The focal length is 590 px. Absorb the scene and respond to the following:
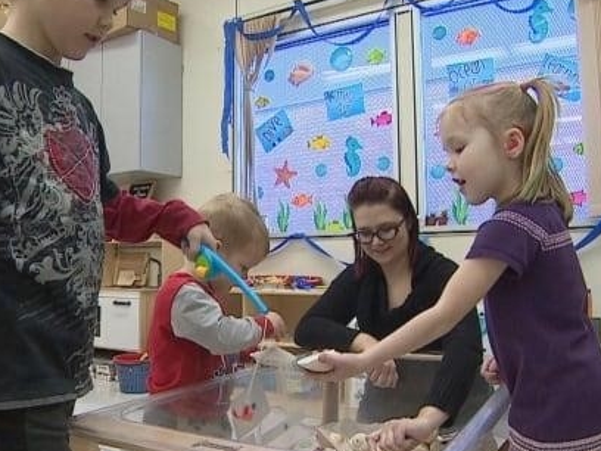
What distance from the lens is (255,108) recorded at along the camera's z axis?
136 inches

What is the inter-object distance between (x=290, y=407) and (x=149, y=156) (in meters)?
2.66

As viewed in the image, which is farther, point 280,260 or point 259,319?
point 280,260

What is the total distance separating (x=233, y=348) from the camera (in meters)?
1.12

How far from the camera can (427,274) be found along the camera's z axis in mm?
1289

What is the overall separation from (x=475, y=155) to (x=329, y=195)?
224 centimetres

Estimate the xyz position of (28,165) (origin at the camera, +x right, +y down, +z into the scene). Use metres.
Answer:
(-0.32, -0.07, 0.71)

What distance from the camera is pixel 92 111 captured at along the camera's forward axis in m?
0.86

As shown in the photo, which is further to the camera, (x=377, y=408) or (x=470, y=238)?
(x=470, y=238)

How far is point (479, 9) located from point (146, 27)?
195 centimetres

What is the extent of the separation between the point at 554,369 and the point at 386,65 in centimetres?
238

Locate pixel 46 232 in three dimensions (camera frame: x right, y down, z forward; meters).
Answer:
(-0.30, 0.01, 0.71)

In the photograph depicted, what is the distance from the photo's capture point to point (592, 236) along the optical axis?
2366mm

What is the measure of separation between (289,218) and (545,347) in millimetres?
2460

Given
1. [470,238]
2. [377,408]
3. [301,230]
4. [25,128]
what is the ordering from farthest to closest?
[301,230] > [470,238] > [377,408] > [25,128]

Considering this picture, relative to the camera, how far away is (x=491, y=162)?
0.90 metres

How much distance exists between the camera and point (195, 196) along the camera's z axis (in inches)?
146

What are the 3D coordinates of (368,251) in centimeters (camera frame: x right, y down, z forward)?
(16, 6, 134)

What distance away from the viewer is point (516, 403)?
88 cm

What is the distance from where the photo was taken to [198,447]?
0.72 m

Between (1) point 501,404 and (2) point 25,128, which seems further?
(1) point 501,404

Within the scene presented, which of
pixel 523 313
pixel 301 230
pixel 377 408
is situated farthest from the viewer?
pixel 301 230

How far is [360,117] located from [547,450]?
241 cm
